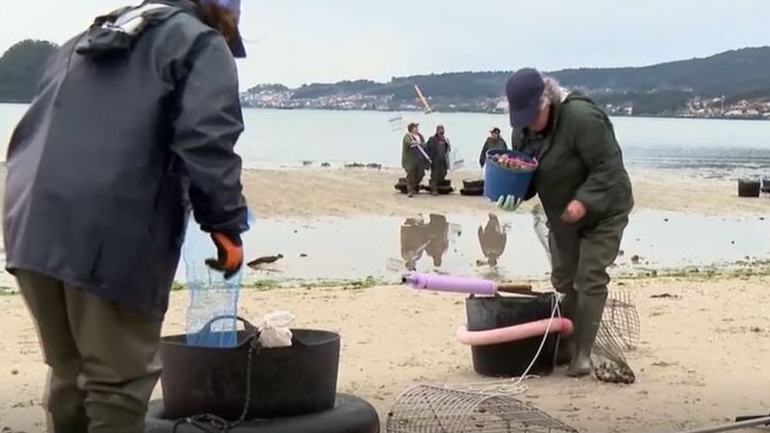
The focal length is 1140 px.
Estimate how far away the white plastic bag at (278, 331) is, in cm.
483.6
